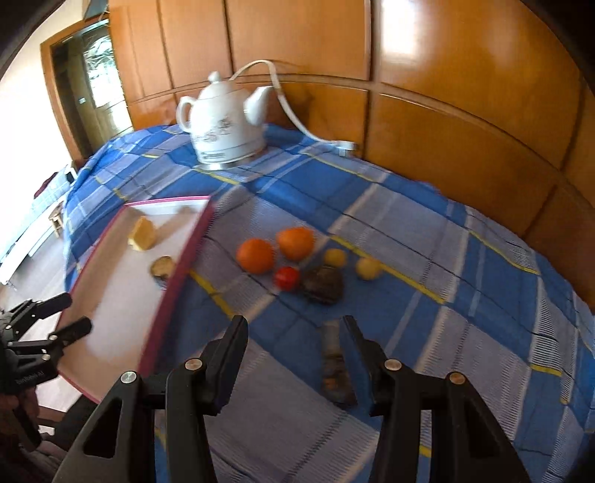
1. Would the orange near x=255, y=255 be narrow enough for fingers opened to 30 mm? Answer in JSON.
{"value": false}
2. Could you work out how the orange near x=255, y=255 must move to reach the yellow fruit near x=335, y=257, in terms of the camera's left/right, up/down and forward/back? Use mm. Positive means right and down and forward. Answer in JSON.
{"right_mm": 86, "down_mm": 1, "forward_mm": 13}
